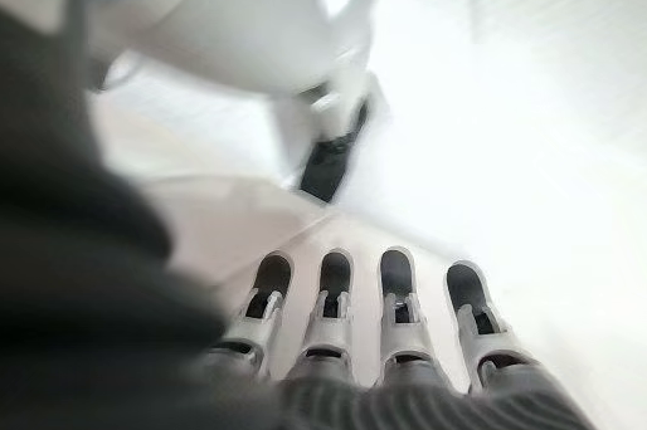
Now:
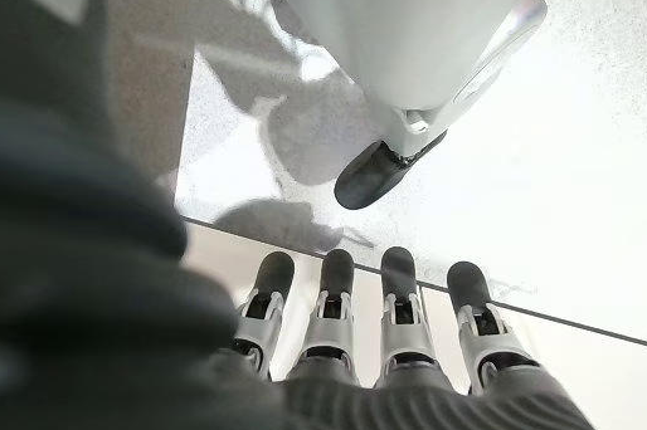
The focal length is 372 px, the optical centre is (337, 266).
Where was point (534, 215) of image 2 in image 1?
[458, 193]
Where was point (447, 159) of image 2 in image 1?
[388, 120]
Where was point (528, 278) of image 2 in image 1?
[442, 253]
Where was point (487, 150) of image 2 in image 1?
[426, 120]
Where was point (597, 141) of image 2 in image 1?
[526, 132]
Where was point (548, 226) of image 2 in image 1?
[469, 206]
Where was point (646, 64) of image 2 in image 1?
[582, 68]
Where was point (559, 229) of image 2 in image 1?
[478, 211]
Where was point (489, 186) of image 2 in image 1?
[421, 156]
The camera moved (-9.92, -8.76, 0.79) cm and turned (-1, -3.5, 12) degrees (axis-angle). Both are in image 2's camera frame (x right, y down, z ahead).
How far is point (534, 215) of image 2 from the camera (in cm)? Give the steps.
Match in image 1: (458, 193)
Lens distortion: small
Without the rotation = (458, 193) rotated by (1, 3.5, -12) degrees = (465, 158)
Disparity in x = 465 - 534 = -69 px
Pixels from centre = 465 - 337 = 128 px
Depth = (focal length * move right - pixels from centre * move ahead) / disparity = (372 * (-9.92) - 128 * 0.79) / (-69) = (-3690.24 - 101.12) / (-69) = -3791.36 / (-69) = 54.9 cm
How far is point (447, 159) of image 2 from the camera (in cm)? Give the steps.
Match in image 1: (388, 120)
Lens distortion: small
Without the rotation = (388, 120) rotated by (1, 3.5, -12) degrees = (379, 101)
Disparity in x = 379 - 447 = -68 px
Pixels from centre = 379 - 337 = 42 px
Depth = (focal length * move right - pixels from centre * move ahead) / disparity = (372 * (-9.92) - 42 * 0.79) / (-68) = (-3690.24 - 33.18) / (-68) = -3723.42 / (-68) = 54.8 cm
